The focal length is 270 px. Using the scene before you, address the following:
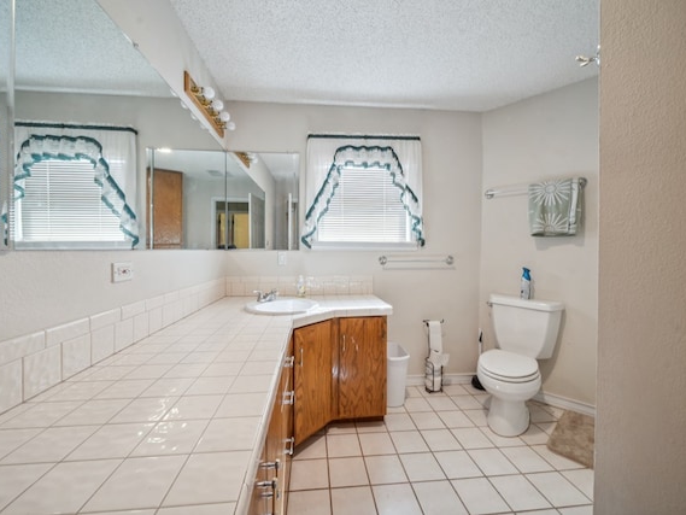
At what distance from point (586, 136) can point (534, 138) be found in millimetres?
309

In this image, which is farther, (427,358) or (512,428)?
(427,358)

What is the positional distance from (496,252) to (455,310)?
0.59m

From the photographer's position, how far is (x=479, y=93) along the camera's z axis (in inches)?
83.6

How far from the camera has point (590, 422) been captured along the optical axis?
6.25ft

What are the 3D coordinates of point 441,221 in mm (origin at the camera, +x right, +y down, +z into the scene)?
(838, -309, 2363)

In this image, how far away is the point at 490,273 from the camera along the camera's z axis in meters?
2.36

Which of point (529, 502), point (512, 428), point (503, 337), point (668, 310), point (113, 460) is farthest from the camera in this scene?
point (503, 337)

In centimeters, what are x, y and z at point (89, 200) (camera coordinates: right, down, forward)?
(-78, -17, 81)

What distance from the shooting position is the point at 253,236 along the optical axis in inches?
83.6

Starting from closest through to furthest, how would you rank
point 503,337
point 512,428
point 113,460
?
1. point 113,460
2. point 512,428
3. point 503,337

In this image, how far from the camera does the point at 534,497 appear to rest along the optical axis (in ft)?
4.40

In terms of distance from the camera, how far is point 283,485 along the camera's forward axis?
42.3 inches

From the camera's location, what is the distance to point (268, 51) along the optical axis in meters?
1.63

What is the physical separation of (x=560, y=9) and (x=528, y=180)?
1.07 metres

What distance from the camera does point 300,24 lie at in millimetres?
1453

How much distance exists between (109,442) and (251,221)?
1.74 metres

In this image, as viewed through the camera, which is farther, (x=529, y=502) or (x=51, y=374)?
(x=529, y=502)

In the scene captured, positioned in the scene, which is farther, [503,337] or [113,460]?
[503,337]

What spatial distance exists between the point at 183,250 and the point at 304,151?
4.07ft

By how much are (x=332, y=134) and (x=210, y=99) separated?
92 cm

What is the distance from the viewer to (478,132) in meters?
2.39

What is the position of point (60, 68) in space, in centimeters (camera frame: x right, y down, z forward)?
(-77, -52, 72)
